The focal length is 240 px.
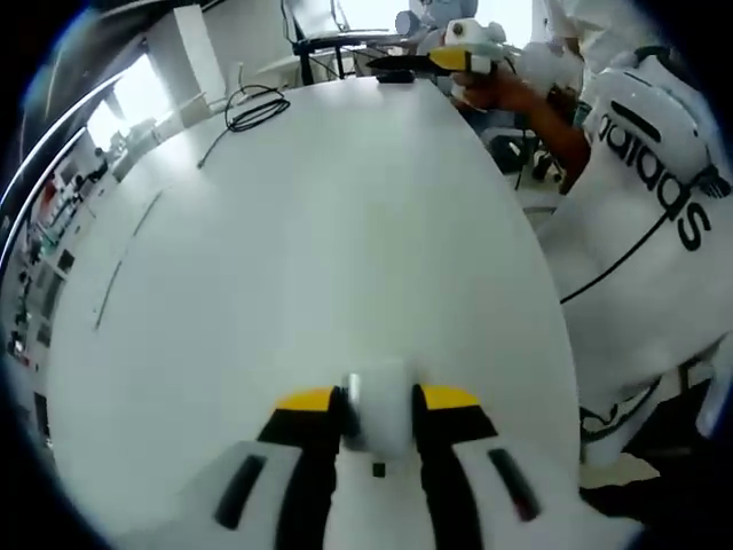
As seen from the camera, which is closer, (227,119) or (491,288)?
(491,288)

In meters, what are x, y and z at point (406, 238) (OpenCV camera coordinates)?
(0.028, -0.029, 0.196)

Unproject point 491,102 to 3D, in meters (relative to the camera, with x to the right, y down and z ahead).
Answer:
(0.183, -0.261, 0.264)

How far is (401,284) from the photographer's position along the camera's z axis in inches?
6.87

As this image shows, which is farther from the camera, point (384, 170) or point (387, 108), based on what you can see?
point (387, 108)

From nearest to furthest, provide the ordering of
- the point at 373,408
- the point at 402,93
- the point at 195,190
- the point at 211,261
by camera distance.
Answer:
the point at 373,408
the point at 211,261
the point at 195,190
the point at 402,93

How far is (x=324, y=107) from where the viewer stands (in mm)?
394

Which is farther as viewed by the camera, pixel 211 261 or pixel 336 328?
pixel 211 261

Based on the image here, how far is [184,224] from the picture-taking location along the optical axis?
249 mm

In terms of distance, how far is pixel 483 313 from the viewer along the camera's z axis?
156mm

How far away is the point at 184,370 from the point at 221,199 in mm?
216

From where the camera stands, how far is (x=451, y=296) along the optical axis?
166 mm

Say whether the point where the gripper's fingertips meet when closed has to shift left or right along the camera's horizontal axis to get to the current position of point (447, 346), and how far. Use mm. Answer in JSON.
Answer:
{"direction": "right", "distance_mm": 52}

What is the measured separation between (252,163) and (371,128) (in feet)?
0.603

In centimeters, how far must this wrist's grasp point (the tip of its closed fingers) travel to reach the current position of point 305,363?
5.0

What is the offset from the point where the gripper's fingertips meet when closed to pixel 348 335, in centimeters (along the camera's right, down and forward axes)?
(-1.3, -1.0, 3.4)

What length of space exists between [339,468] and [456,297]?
140 millimetres

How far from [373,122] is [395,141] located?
82 millimetres

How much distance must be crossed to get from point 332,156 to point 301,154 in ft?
0.166

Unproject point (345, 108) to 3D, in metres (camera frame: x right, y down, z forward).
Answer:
(-0.050, -0.313, 0.377)

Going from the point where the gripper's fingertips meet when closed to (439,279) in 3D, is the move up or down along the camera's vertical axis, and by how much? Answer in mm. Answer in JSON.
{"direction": "up", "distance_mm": 47}

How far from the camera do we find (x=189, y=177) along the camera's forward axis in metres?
0.326

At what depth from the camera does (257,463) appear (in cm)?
4.9

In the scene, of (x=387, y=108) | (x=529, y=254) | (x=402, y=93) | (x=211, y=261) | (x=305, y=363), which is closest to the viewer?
(x=305, y=363)

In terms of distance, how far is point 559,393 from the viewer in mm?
116

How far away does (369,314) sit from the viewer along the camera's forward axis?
165 millimetres

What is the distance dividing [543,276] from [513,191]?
0.107 m
